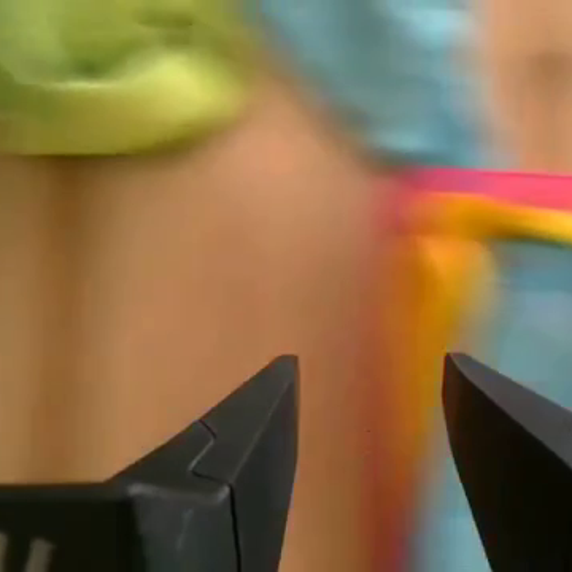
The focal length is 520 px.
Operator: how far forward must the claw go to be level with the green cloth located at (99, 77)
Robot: About 7 in along the axis.
